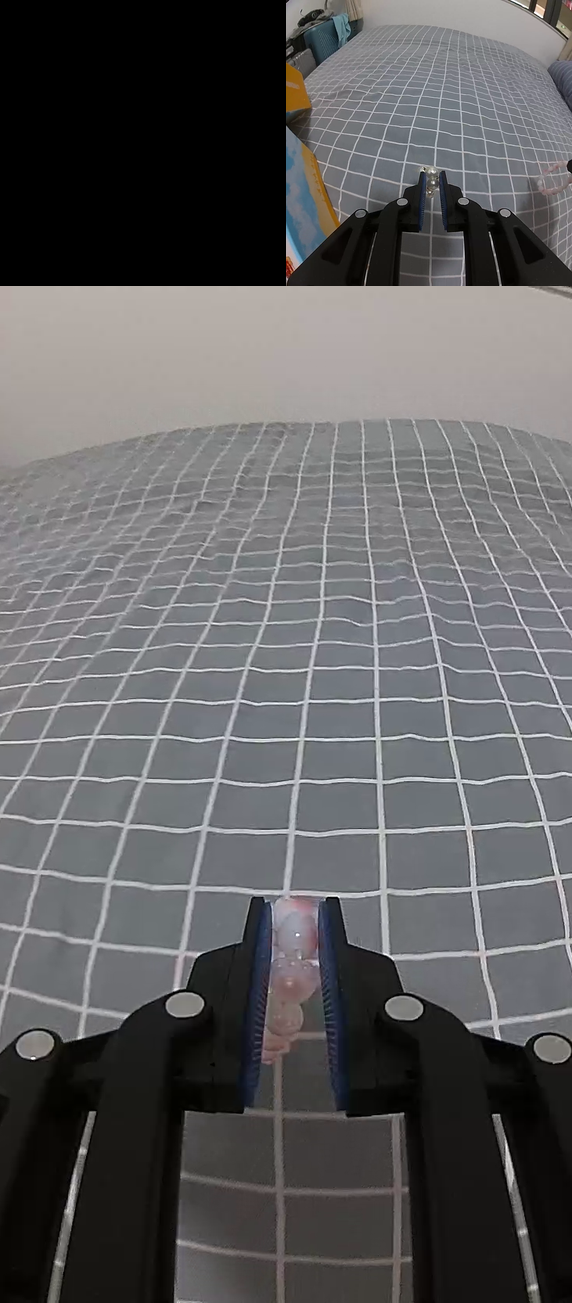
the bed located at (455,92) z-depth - 14 inches.
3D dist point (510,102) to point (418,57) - 16 inches.
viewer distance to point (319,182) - 7 inches.
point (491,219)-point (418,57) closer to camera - Point (491,219).
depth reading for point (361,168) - 8 inches.
